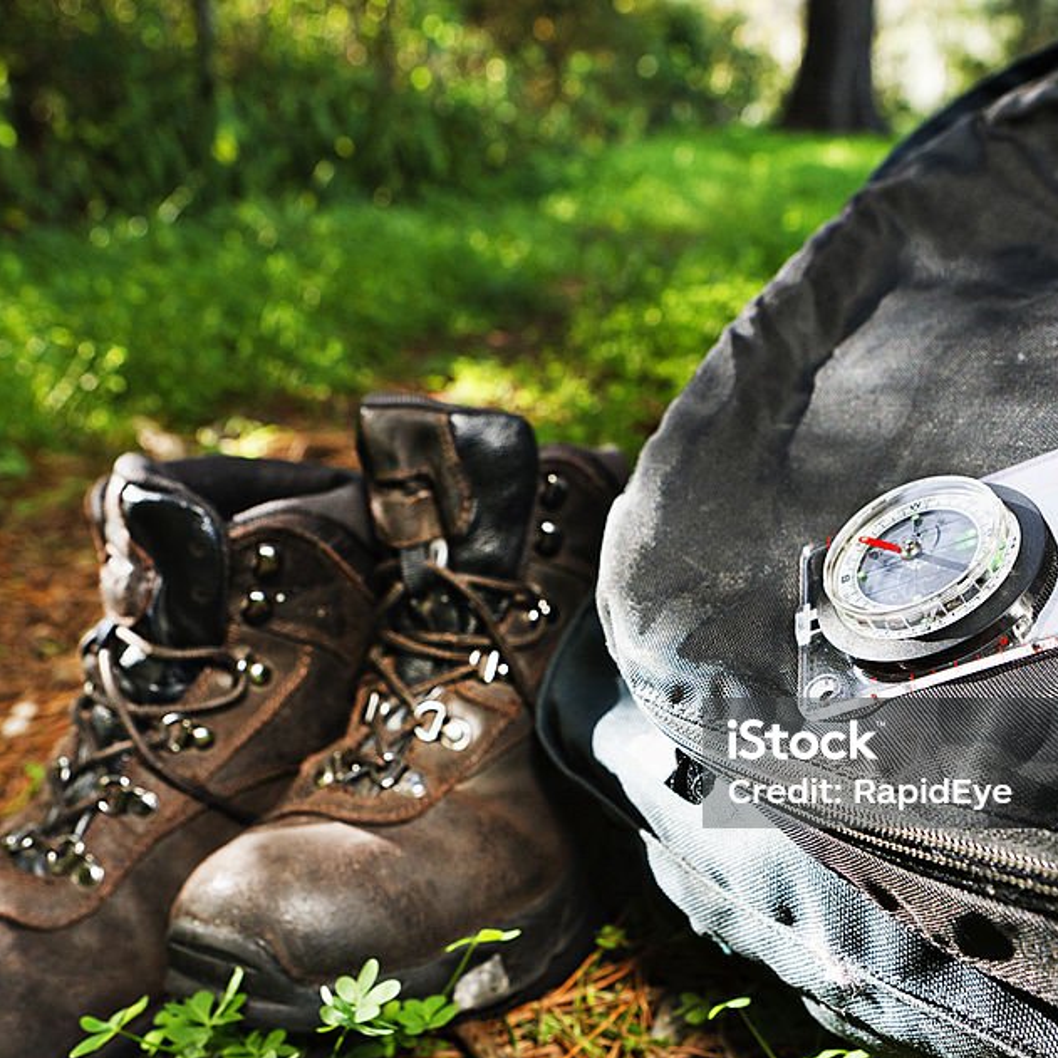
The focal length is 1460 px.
the brown leather boot located at 428,743 z distance from camera - 0.475 m.
the boot tongue located at 160,557 camera range - 0.473 m.
camera-to-compass distance - 0.379 m.
viewer distance to the boot sole located at 471,991 - 0.445 m.
lens-to-point at 136,767 distance - 0.478 m.
the point at 582,691 distance from lens - 0.442 m.
